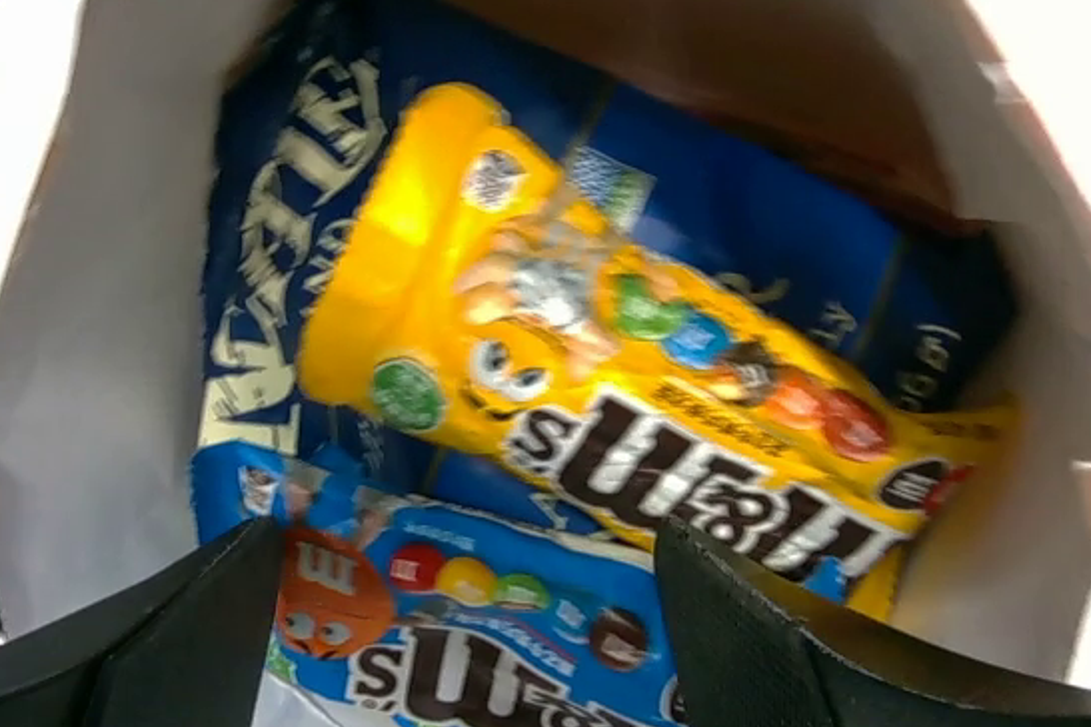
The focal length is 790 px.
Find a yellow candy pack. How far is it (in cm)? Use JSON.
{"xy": [486, 318], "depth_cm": 13.2}
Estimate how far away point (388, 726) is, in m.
0.203
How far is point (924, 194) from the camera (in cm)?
15.2
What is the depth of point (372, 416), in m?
0.147
